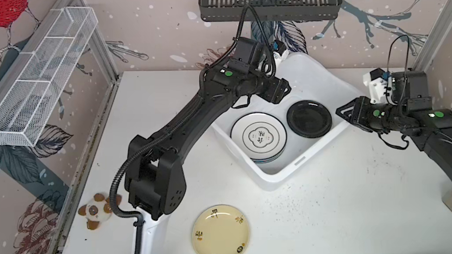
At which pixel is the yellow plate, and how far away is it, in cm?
(220, 235), 85.2 cm
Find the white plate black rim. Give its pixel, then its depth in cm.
(261, 135), 102.7 cm
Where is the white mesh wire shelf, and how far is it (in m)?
(36, 92), 0.768 m
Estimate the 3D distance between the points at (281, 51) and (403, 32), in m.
0.61
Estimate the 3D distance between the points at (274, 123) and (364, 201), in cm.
35.4
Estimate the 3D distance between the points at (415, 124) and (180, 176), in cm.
43.1
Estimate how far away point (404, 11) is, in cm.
107.7
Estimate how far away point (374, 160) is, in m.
0.99
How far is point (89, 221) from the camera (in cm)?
86.0
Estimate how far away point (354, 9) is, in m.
1.08
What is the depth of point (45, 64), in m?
0.82
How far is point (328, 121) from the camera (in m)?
1.05
